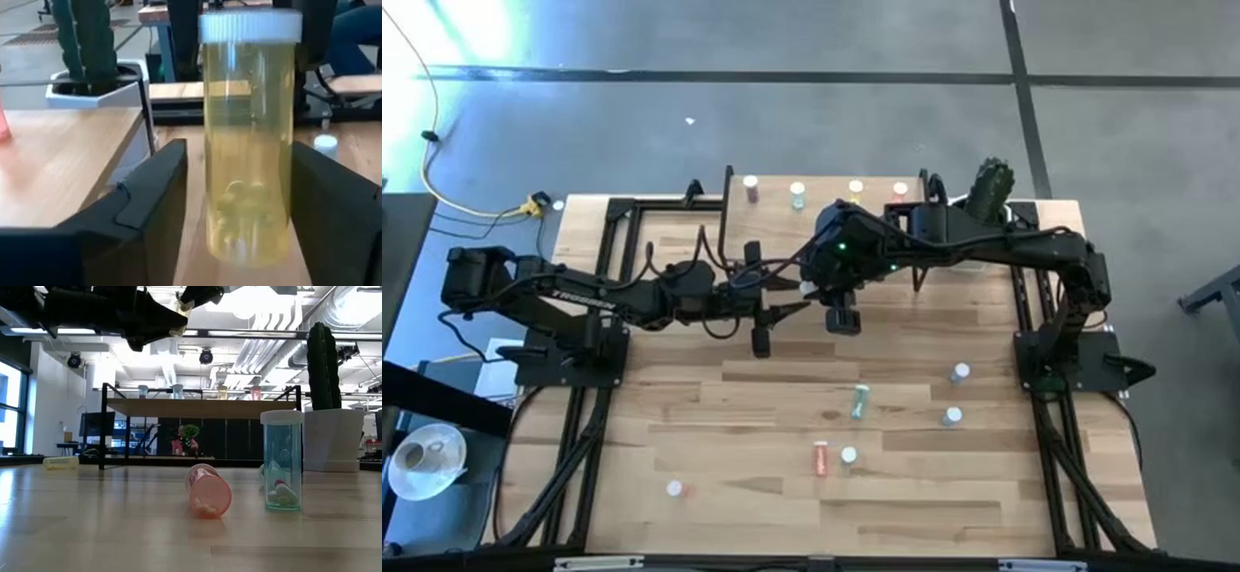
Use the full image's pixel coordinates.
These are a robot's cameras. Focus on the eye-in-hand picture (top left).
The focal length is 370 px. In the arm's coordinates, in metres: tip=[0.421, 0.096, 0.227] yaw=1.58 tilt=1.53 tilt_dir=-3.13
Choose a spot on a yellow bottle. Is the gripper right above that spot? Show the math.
Yellow bottle: pixel (248, 114)
Where the gripper would land: (242, 158)
Gap right in the image ≈ 0.002 m
Gap up in the image ≈ -0.010 m, after correcting for the viewing angle (in raw pixels, the point is above the landing spot)
Image right, in the arm's axes = (cos(yaw), sin(yaw)) = (cos(1.58), sin(1.58)) = (-0.009, 1.000)
Image up, in the arm's axes = (-sin(yaw), cos(yaw)) = (-1.000, -0.009)
Move = gap right × image right + gap up × image up = 0.002 × (-0.009, 1.000) + (-0.010) × (-1.000, -0.009) = (0.010, 0.002) m
New position = tip + move = (0.421, 0.096) + (0.010, 0.002) = (0.431, 0.098) m
Length of the move = √(0.010² + 0.002²) = 0.010 m
Lined up (within 0.02 m)? 0.010 < 0.02, so yes
